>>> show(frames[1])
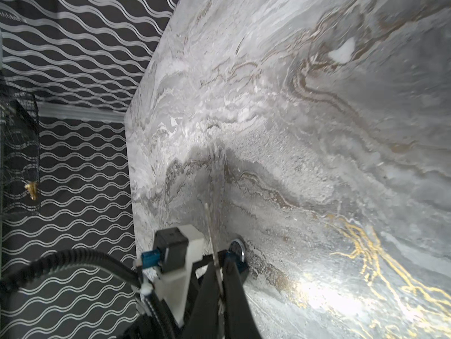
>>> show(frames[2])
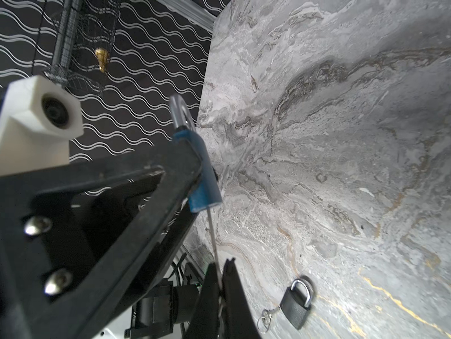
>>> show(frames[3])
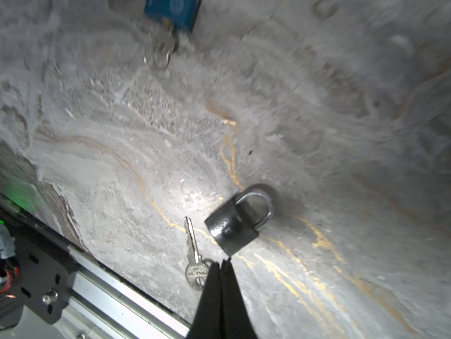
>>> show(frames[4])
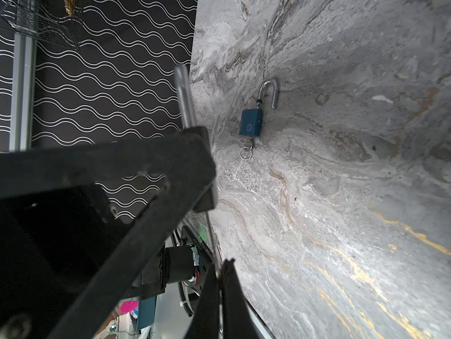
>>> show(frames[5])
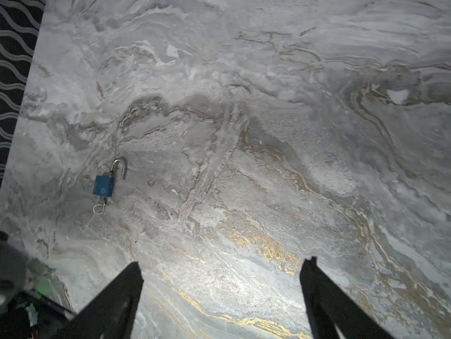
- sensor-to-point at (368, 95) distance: 24.4 cm.
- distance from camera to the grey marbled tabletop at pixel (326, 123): 25.6 cm.
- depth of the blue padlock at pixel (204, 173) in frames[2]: 8.4 cm.
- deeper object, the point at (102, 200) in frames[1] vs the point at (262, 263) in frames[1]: The point at (102, 200) in frames[1].
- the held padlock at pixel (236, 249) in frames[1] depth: 29.3 cm.
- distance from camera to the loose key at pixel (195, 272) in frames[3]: 16.2 cm.
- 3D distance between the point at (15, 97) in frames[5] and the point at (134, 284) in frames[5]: 75.3 cm.
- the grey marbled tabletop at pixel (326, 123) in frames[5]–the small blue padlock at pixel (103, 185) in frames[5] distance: 38.6 cm.
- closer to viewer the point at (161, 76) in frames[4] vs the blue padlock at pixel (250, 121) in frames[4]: The blue padlock at pixel (250, 121) in frames[4].
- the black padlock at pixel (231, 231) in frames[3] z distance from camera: 13.9 cm.
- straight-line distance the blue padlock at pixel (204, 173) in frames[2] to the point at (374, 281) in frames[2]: 20.6 cm.
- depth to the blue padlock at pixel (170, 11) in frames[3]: 13.1 cm.
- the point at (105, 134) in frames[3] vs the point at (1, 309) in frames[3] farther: The point at (1, 309) in frames[3].
